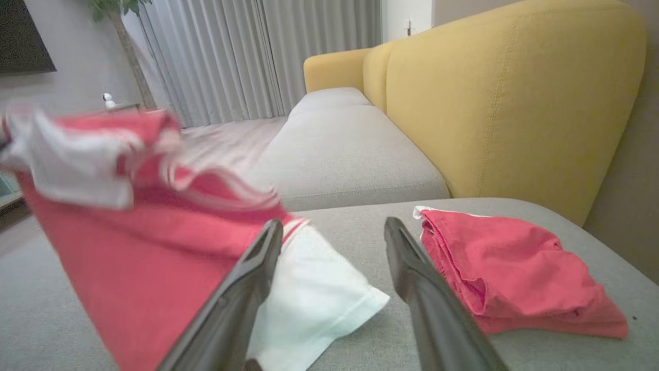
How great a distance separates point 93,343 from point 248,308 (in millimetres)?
311

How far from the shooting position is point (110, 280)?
0.644 feet

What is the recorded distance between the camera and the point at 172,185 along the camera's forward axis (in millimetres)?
226

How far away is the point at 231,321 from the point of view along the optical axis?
6.5cm

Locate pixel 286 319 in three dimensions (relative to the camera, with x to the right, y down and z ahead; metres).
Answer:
(-0.041, 0.106, 0.236)

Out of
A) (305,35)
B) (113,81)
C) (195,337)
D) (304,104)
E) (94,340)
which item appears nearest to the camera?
(195,337)

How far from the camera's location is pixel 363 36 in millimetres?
3164

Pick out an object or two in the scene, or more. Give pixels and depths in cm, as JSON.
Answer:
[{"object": "garment", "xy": [139, 236], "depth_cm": 21.5}]

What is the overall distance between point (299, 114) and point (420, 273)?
1.565 metres

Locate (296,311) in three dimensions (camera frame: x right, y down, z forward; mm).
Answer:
(-32, 99, 238)

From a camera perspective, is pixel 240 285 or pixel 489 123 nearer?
pixel 240 285

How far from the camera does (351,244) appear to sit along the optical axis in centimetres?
34.8

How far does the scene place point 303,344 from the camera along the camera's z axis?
0.228 metres

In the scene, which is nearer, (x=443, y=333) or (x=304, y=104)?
(x=443, y=333)

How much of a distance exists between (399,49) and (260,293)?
4.630 ft

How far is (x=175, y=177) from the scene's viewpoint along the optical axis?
0.737ft

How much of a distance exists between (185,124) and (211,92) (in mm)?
642

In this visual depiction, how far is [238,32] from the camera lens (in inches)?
124.24
